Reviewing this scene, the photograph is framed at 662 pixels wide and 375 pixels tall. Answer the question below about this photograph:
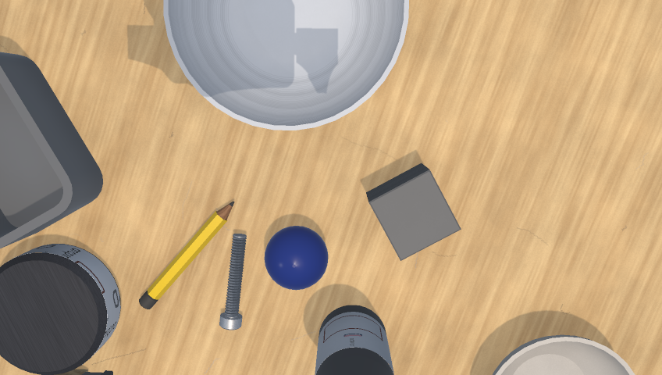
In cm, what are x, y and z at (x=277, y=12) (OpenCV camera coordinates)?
(-3.5, -11.6, 41.3)

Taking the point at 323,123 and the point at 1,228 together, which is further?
the point at 1,228

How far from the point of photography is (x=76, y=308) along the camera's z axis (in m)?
0.411

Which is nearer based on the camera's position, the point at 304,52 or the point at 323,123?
the point at 323,123

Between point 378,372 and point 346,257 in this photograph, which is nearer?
point 378,372

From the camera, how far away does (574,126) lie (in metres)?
0.424

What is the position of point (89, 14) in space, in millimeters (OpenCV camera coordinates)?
(-163, -116, 419)

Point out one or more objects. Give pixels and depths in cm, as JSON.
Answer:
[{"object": "cube", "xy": [412, 211], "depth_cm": 39.0}, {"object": "pencil", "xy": [185, 257], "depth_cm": 43.1}, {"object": "bowl", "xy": [286, 55], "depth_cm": 41.7}, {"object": "ball", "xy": [296, 258], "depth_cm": 39.7}, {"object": "bin", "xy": [26, 160], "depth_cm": 43.1}, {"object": "can", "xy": [55, 308], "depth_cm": 41.2}]

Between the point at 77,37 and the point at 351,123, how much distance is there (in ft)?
0.639

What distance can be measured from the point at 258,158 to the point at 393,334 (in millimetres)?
158

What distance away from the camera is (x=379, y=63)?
0.394m

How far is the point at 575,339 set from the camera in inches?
16.06

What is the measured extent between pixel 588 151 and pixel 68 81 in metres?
0.359

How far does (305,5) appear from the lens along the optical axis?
0.412 metres

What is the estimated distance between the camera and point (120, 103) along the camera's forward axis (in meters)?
0.427

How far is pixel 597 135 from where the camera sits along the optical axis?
1.394 feet

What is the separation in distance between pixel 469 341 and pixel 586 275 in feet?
0.310

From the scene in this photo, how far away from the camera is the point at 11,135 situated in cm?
42.8
